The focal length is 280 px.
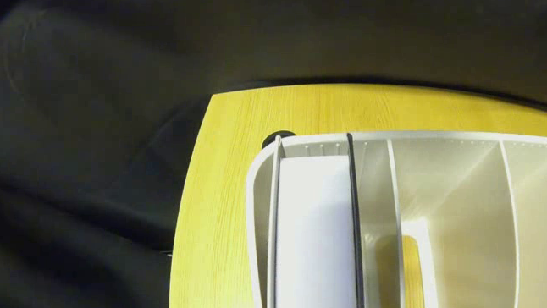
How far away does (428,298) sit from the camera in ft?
0.77

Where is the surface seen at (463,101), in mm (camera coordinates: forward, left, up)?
(377, -313, 122)

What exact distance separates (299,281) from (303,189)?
48 mm

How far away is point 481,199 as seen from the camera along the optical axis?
0.558 ft

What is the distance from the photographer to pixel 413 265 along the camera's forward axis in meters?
0.26

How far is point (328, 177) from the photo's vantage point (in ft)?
0.42

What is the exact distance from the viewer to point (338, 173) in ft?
0.42

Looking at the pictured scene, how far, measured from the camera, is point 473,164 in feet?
0.58

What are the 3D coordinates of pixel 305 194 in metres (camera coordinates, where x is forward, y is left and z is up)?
(0.123, -0.015, -0.021)

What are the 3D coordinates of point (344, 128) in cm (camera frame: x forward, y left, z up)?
(38.9, -10.2, 4.5)

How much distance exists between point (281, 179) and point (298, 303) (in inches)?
2.58

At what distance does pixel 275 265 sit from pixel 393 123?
0.35 metres

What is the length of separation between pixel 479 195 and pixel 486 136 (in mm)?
63

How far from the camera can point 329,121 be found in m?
0.40

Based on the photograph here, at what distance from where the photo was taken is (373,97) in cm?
40.5

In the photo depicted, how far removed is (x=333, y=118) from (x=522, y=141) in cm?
27.6

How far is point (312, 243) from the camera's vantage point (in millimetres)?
107
